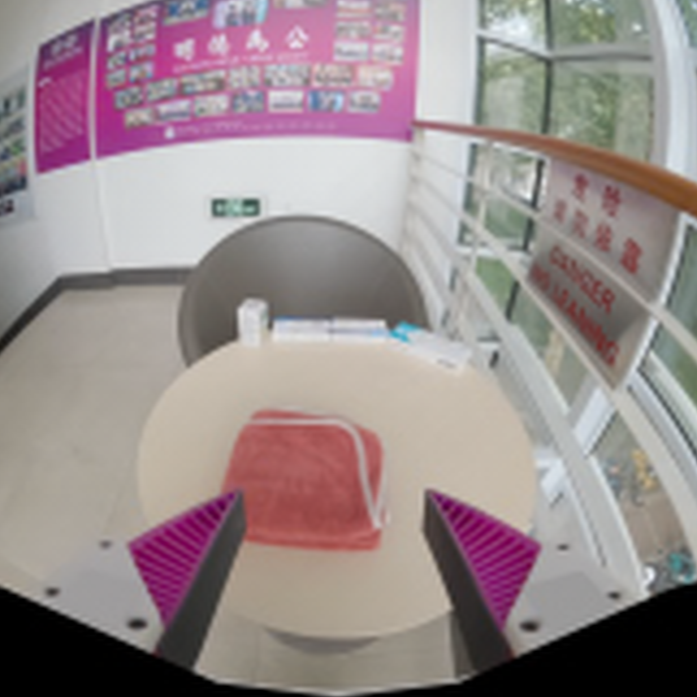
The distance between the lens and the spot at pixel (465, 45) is 168.0 centimetres.
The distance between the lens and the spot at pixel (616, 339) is 49.9 centimetres.
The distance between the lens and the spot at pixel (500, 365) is 298.3 centimetres.
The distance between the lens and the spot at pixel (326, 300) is 132.3 centimetres.
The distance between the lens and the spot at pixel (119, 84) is 166.5 centimetres.
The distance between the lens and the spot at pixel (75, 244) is 233.2 centimetres.
